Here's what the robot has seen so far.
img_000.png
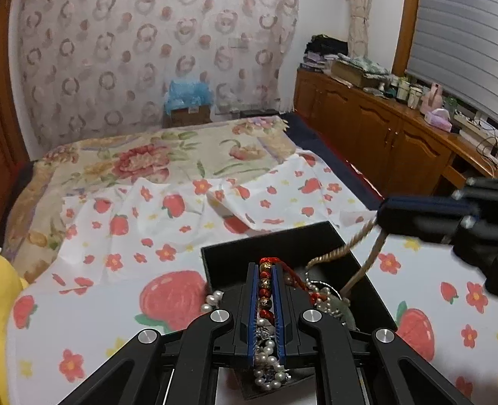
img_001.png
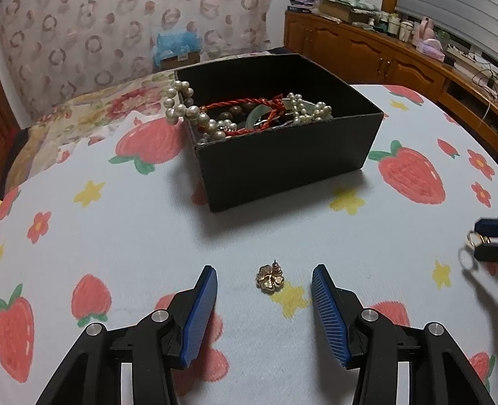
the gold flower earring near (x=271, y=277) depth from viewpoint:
0.127 metres
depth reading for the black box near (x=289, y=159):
0.139 metres
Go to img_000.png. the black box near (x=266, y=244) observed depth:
0.210 metres
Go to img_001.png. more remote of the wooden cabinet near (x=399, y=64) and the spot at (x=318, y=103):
the wooden cabinet near (x=399, y=64)
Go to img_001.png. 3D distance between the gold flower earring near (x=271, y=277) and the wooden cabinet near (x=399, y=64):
1.435 metres
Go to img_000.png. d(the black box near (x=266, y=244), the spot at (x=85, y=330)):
0.210 metres
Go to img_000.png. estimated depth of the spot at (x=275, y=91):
1.913 metres
